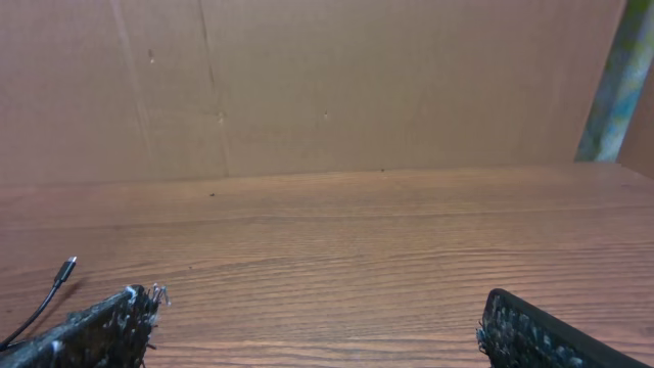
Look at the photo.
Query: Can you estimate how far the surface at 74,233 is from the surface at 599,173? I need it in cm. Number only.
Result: 87
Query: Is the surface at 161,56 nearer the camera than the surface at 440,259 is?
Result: No
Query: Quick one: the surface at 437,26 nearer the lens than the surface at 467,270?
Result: No
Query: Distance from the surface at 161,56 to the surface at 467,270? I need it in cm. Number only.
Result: 57
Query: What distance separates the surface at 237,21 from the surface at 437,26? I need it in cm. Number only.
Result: 33
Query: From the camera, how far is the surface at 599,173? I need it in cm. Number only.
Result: 58
